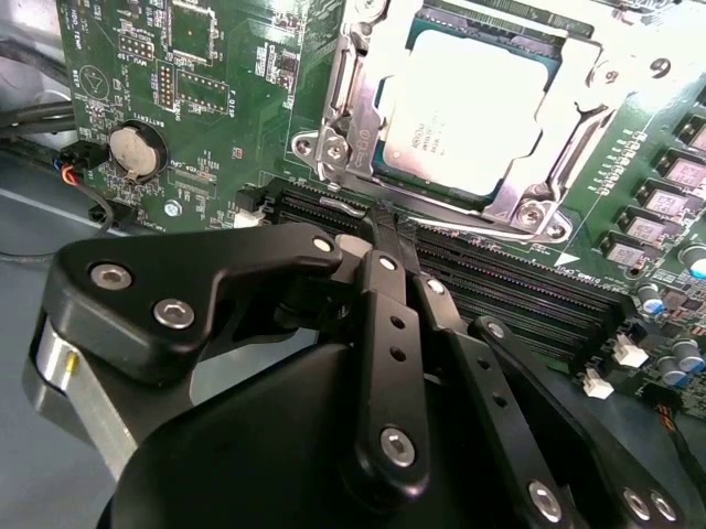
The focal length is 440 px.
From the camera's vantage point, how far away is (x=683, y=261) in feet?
0.474

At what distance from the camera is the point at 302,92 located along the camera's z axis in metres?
0.147

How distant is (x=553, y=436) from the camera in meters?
0.091

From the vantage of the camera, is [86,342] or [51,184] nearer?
[86,342]

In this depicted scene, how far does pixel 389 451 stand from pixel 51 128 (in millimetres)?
207

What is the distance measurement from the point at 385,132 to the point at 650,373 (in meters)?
0.146

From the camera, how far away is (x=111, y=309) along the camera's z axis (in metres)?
0.066

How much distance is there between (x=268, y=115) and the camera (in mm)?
154

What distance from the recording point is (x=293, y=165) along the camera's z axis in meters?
0.163

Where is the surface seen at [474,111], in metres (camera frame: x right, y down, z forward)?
(0.037, -0.045, 0.130)

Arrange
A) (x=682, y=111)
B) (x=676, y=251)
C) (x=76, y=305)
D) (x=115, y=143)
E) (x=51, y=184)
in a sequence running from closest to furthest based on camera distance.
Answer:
(x=76, y=305)
(x=682, y=111)
(x=676, y=251)
(x=115, y=143)
(x=51, y=184)

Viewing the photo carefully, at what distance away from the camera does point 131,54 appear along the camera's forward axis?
0.504 ft

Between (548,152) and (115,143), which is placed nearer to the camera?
(548,152)

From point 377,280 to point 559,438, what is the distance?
52mm

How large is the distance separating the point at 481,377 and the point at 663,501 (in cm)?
3.7

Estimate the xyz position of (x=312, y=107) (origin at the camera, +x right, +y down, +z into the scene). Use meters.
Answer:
(-0.013, -0.053, 0.149)

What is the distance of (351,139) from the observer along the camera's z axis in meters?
0.144

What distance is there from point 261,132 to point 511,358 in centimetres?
11.3

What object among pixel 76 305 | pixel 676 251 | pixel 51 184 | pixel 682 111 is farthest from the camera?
pixel 51 184

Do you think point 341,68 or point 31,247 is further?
point 31,247

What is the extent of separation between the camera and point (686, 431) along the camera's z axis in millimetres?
180

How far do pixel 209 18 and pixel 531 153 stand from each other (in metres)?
0.111

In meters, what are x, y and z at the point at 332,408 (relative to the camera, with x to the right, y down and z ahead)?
(-0.003, 0.025, 0.074)
